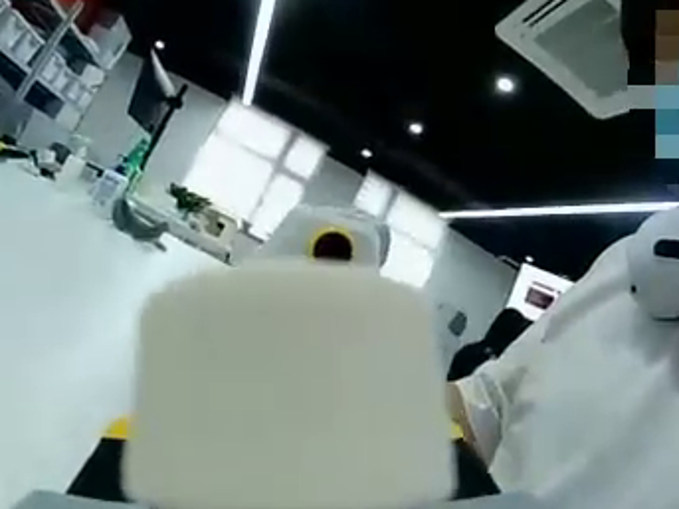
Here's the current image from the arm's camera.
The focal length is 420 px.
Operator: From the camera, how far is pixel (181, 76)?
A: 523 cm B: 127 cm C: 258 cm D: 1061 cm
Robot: A
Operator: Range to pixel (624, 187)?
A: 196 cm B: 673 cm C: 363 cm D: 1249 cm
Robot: C
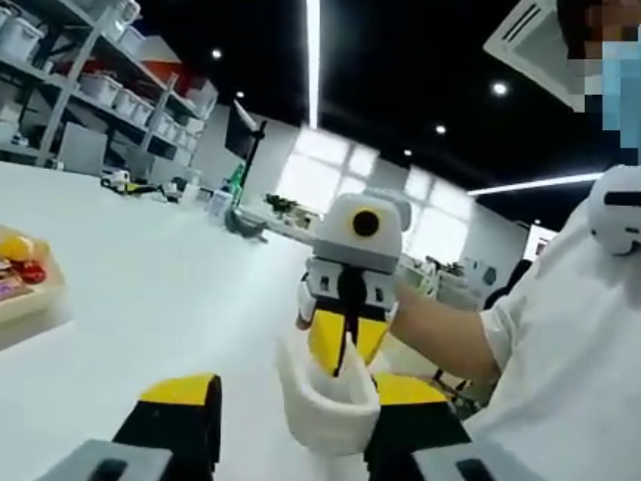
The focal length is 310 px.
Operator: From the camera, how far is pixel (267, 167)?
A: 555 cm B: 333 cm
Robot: A
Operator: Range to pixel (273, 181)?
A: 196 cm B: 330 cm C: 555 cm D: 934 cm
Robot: C
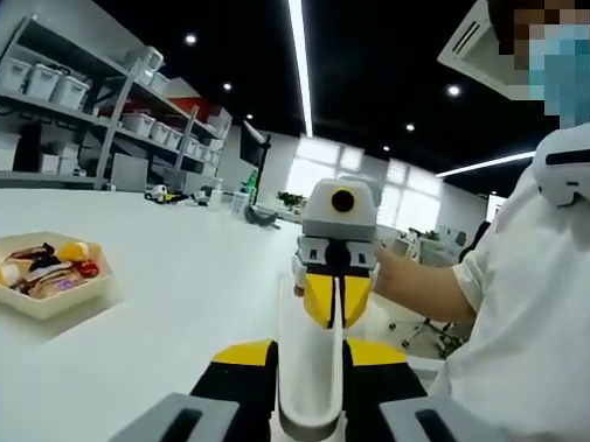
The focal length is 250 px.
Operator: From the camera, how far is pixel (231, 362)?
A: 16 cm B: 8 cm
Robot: B
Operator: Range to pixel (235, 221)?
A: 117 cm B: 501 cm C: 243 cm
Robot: A
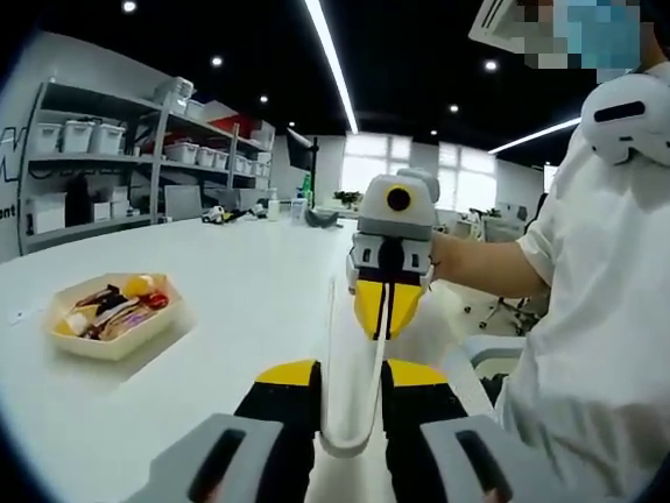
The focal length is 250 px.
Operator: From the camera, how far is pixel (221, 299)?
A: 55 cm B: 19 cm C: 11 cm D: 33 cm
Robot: D
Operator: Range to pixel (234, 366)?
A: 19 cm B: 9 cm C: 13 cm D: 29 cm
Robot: A
